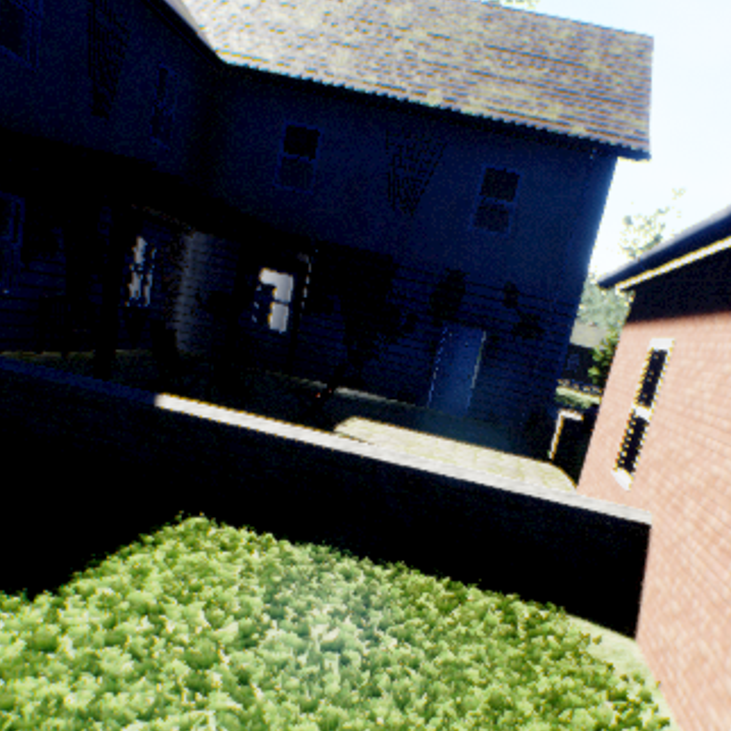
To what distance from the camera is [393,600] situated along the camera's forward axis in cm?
521

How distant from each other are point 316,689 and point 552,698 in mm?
1463

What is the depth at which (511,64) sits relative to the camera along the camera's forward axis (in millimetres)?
20690

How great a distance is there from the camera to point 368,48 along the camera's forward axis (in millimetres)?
20652

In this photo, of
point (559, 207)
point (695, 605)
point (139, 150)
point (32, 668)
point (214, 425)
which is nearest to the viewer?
point (32, 668)

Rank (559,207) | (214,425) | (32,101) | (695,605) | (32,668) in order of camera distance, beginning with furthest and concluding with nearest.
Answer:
(559,207)
(32,101)
(214,425)
(695,605)
(32,668)

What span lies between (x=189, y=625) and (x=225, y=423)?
2.74 metres

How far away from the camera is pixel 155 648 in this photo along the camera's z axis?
3.86 metres

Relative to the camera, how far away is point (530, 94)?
1952cm

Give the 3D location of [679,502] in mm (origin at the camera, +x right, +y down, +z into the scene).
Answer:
(2520, 1109, 5565)

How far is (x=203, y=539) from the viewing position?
579 cm

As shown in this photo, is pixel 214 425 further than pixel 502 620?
Yes

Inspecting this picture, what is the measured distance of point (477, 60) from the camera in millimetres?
20715

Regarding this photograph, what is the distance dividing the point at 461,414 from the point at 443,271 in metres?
3.60

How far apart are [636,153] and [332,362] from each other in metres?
8.77

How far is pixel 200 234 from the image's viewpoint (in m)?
19.9

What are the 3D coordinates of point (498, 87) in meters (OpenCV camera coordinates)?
(3.39, -6.68, 19.63)

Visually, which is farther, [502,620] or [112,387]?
[112,387]

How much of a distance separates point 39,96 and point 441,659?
479 inches

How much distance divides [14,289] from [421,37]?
1334 centimetres

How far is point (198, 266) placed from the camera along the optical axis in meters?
20.0

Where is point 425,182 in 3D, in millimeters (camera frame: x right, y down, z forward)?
(1538, -4257, 18912)

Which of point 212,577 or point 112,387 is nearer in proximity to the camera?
point 212,577
